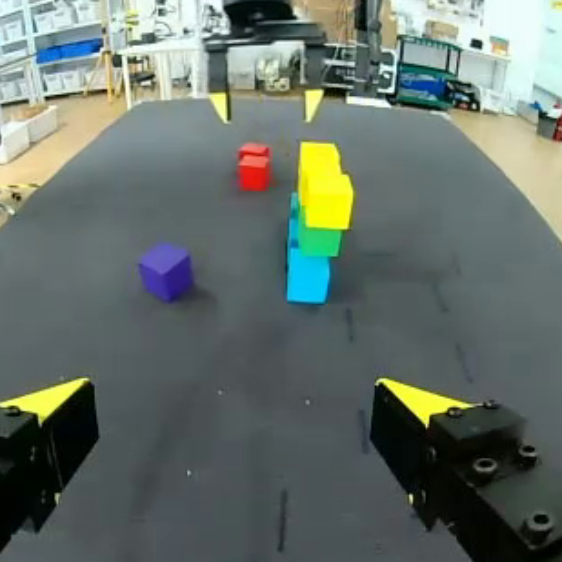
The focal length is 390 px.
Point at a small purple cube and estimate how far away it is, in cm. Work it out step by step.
Position in the image: (166, 264)
Edges: (165, 244), (165, 301)
Size in the image = 301 - 244 = 57 px
Real size ≈ 4.4 cm
Depth = focal length * real size / size in the image = 390 * 4.4 / 57 = 30.1 cm
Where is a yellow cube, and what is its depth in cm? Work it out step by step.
Position in the image: (328, 204)
Edges: (326, 227), (329, 172)
Size in the image = sqrt((329 - 326)^2 + (227 - 172)^2) = 55 px
Real size ≈ 3.9 cm
Depth = focal length * real size / size in the image = 390 * 3.9 / 55 = 27.7 cm
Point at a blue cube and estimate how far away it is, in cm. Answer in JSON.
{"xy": [306, 281], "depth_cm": 28.5}
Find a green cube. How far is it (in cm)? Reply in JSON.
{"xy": [315, 240], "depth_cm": 27.2}
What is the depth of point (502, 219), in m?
0.396
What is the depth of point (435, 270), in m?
0.322
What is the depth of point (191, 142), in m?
0.571
